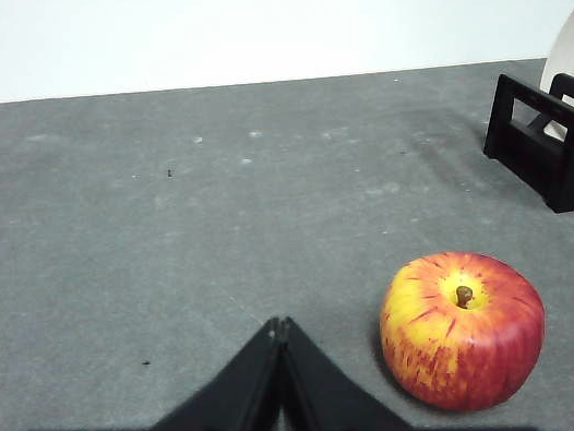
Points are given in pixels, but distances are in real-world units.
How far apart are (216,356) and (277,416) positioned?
17.0 cm

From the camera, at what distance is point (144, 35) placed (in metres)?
0.664

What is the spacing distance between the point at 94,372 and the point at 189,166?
0.256 metres

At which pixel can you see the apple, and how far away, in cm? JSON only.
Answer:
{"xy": [463, 330], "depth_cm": 21.1}

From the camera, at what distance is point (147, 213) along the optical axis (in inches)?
16.23

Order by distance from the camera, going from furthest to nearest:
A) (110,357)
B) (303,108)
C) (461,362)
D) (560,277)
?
(303,108) > (560,277) > (110,357) > (461,362)

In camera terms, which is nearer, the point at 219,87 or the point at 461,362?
the point at 461,362

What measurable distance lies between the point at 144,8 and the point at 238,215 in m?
0.386

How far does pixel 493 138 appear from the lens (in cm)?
47.9

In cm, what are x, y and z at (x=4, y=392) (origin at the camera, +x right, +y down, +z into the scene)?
(-15.0, 9.4, 25.9)

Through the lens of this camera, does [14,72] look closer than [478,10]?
Yes

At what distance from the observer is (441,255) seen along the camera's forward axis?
24.8 centimetres

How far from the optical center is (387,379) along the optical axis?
26.2 centimetres

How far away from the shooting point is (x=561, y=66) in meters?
0.485

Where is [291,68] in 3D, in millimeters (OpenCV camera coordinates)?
(7, -210, 717)

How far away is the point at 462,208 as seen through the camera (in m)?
0.404

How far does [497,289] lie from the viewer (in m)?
0.223

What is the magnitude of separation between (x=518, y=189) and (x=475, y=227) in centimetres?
7.9
